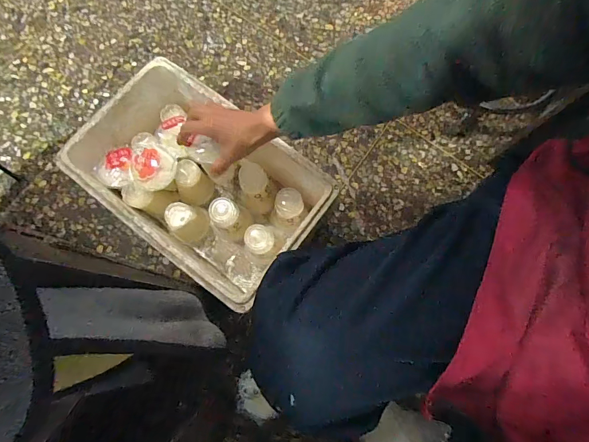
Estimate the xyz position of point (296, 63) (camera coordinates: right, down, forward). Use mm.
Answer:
(5, -413, 936)

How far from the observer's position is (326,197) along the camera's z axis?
62.9 cm

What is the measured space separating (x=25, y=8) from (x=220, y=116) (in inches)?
33.30

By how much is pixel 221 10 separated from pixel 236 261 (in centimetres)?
69.1

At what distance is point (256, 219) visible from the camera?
81.0cm

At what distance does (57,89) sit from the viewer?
916 millimetres

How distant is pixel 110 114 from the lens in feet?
2.247

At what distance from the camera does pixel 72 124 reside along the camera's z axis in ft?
2.944

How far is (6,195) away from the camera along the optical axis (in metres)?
0.841

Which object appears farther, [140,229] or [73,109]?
[73,109]

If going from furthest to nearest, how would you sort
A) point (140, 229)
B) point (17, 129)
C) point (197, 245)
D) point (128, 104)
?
point (17, 129)
point (197, 245)
point (128, 104)
point (140, 229)

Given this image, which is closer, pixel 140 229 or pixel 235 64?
pixel 140 229

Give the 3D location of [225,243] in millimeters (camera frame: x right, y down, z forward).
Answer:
(-153, 49, 794)

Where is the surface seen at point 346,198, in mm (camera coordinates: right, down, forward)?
(125, -54, 852)

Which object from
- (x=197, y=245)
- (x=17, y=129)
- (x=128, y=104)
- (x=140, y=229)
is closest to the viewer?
(x=140, y=229)

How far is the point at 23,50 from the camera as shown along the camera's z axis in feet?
3.093

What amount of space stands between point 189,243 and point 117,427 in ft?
1.207

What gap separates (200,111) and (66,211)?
0.489m

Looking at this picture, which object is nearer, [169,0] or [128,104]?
[128,104]

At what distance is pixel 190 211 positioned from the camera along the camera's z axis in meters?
0.714

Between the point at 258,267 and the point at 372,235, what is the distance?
0.904ft

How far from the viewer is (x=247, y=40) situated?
0.949 meters

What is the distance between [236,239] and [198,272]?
0.198 meters
